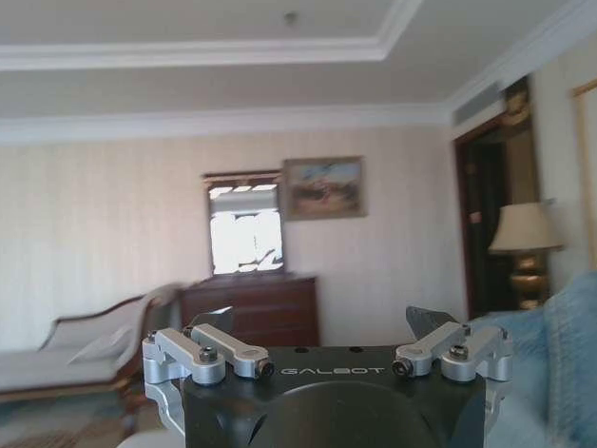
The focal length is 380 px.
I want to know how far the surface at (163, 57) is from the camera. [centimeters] 255.7 cm
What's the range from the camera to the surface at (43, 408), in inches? 111.2 in
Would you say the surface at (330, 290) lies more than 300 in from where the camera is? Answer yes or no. No
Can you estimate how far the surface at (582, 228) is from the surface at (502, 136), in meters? 1.169 m
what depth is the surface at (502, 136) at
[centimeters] 313.7 cm
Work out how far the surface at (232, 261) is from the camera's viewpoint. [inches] 136.8 in
